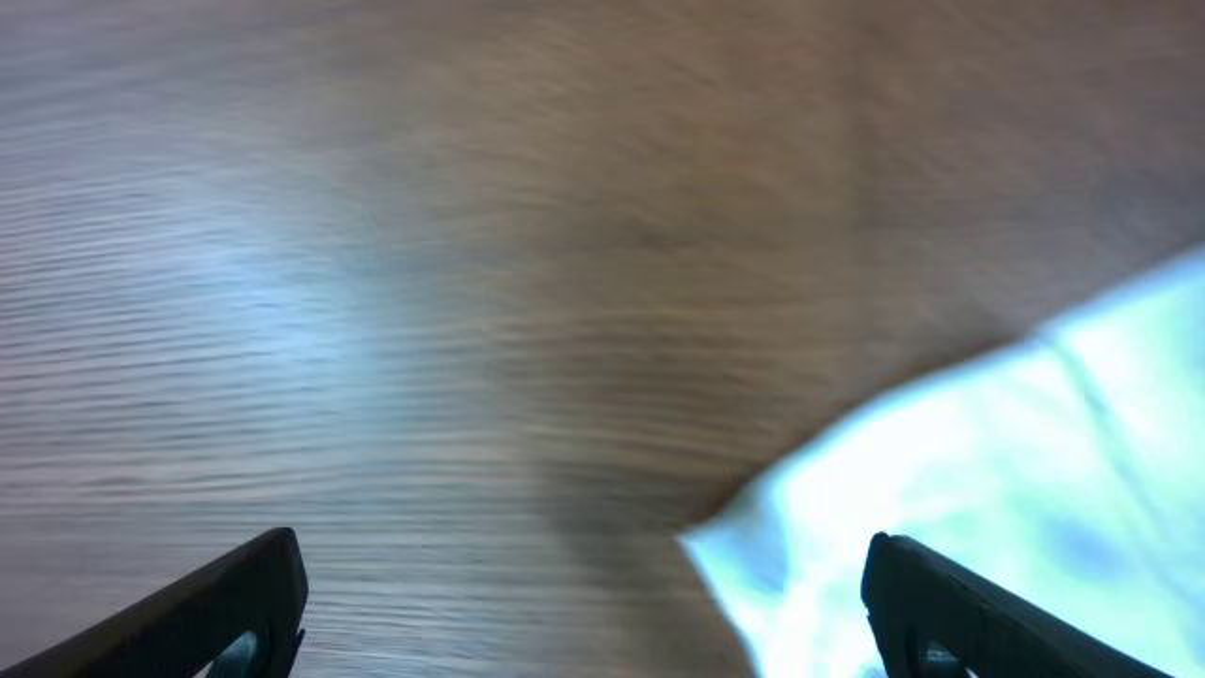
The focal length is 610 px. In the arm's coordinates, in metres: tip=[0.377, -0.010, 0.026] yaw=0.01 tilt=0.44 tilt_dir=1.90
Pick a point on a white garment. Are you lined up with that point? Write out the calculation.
White garment: at (1023, 462)
Where the gripper would land: (624, 495)
Offset right in the image ≈ 0.080 m
Offset up in the image ≈ 0.010 m
Image right, in the arm's axes = (cos(yaw), sin(yaw)) = (cos(0.01), sin(0.01)) = (1.000, 0.010)
Image up, in the arm's axes = (-sin(yaw), cos(yaw)) = (-0.010, 1.000)
Move = offset right × image right + offset up × image up = 0.080 × (1.000, 0.010) + 0.010 × (-0.010, 1.000) = (0.080, 0.011) m
Target = tip + move = (0.377, -0.010) + (0.080, 0.011) = (0.457, 0.001) m
Length of the move = √(0.080² + 0.011²) = 0.081 m
Lined up (within 0.02 m)? 0.081 ≥ 0.02, so no
